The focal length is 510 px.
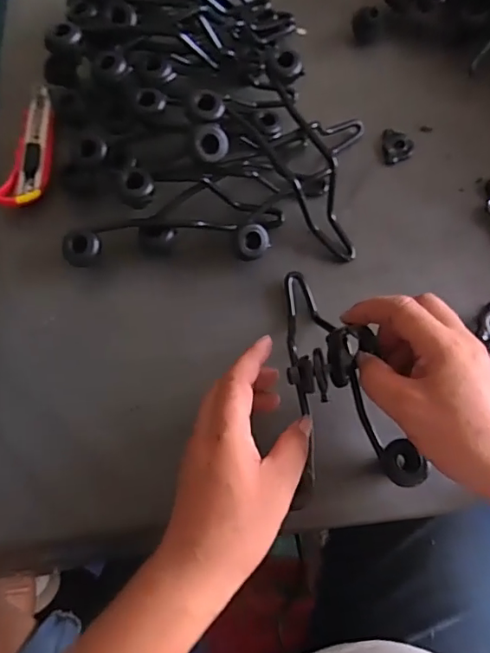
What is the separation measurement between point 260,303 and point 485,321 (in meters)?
0.20

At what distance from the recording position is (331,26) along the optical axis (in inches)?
23.04

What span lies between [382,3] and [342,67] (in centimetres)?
9.0

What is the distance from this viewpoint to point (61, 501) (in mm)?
408

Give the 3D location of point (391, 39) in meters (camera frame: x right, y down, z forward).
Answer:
(0.164, -0.321, 0.575)

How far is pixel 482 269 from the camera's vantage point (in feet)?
1.54

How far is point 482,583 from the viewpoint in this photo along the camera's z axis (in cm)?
45.4

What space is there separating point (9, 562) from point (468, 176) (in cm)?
53.4

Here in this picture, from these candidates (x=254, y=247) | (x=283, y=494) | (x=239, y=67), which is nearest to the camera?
(x=283, y=494)

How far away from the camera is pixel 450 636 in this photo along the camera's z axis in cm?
43.9

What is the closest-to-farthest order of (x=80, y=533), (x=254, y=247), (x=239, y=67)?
1. (x=80, y=533)
2. (x=254, y=247)
3. (x=239, y=67)

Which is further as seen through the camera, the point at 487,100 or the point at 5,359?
the point at 487,100

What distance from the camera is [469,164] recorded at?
516mm

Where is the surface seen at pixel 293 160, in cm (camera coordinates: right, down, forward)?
(4.9, -16.6, 51.3)

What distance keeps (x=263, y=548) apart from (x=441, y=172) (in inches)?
15.64

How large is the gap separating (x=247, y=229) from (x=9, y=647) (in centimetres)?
37.5

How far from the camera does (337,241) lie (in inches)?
18.89

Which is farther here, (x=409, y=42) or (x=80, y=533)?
(x=409, y=42)

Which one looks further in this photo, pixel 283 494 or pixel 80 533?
pixel 80 533

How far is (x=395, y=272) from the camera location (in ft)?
1.56

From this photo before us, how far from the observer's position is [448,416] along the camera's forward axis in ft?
1.00

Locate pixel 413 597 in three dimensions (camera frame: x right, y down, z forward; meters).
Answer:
(0.150, 0.241, 0.457)

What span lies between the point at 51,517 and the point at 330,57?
1.786 feet
